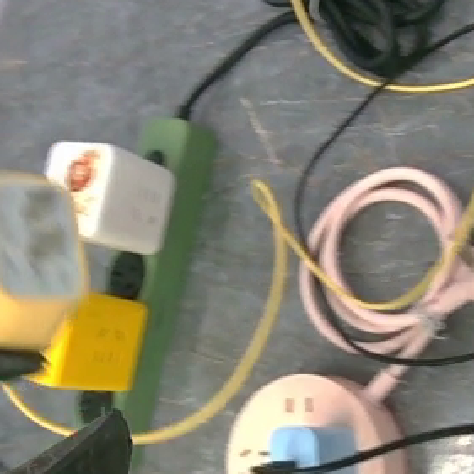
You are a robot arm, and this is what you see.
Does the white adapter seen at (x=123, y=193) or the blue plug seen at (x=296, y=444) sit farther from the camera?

the white adapter

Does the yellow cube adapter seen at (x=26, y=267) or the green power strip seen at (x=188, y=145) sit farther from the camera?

the green power strip

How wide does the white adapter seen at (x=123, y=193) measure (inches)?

roughly 2.9 inches

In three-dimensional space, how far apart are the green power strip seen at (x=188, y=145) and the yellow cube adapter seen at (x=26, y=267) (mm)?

roughly 279 millimeters

